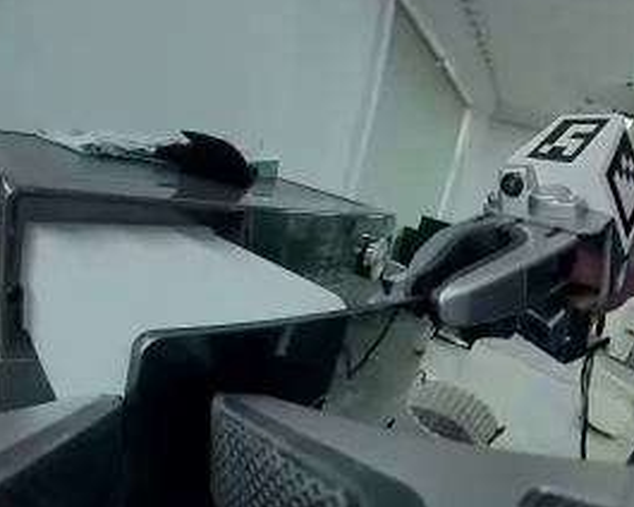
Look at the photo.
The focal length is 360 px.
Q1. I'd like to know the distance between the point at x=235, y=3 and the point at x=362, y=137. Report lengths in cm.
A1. About 128.5 centimetres.

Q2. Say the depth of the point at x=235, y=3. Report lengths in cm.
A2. Approximately 111.7 centimetres.

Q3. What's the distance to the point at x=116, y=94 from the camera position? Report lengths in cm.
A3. Estimated at 84.9 centimetres.

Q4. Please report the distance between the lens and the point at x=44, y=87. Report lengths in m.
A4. The depth is 0.661 metres.

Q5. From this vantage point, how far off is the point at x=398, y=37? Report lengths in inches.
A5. Estimated at 104.6 inches.

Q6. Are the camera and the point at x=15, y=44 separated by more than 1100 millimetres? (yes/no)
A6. no

